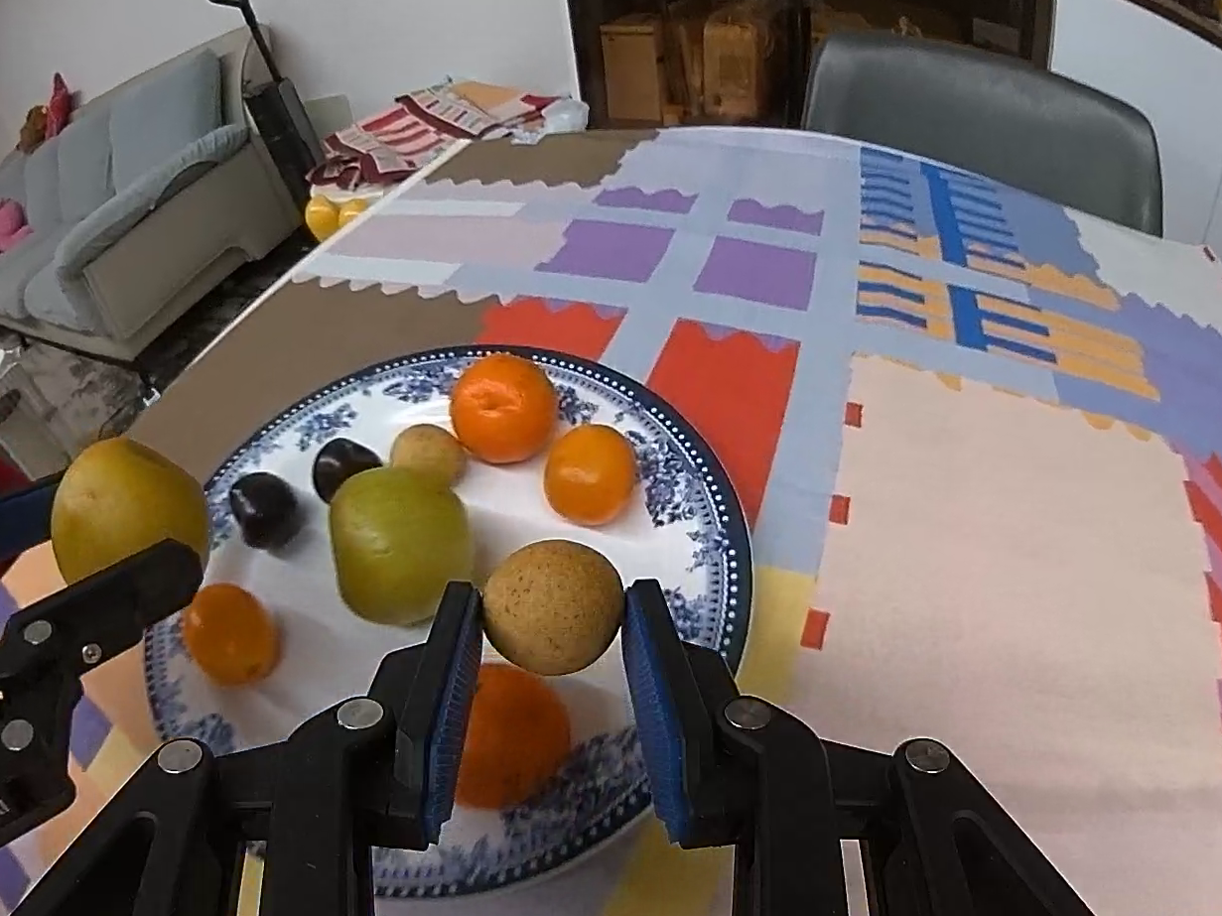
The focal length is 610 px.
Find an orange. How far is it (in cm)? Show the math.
Location: (505, 402)
Opposite edges: (504, 353), (504, 462)
Size in the image = 462 − 353 = 109 px
Real size ≈ 3.9 cm
Depth = focal length × real size / size in the image = 610 × 3.9 / 109 = 21.8 cm
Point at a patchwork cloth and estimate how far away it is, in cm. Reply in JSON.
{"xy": [1024, 456], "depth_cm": 20.0}
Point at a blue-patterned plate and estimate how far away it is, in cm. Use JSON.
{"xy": [682, 532], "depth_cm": 19.2}
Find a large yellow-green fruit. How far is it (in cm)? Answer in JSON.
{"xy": [125, 496], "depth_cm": 12.4}
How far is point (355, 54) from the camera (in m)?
1.48
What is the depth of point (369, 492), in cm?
17.3
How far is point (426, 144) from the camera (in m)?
1.19
